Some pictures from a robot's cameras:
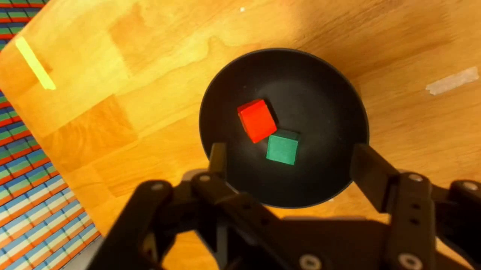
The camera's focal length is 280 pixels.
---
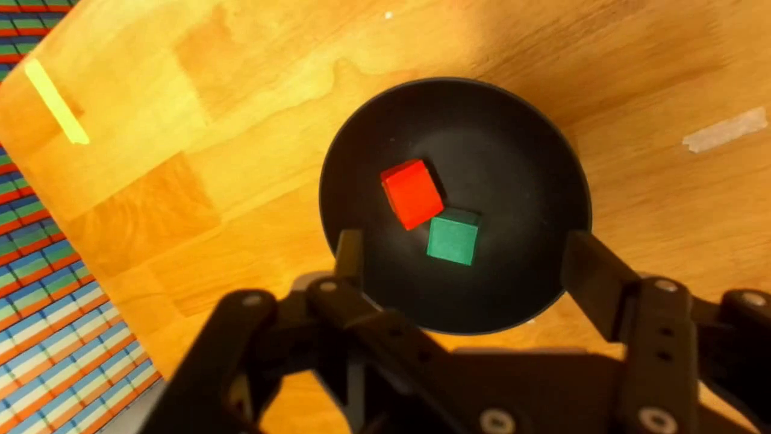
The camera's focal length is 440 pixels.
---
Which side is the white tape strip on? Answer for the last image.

Right.

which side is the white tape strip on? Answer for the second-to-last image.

Right.

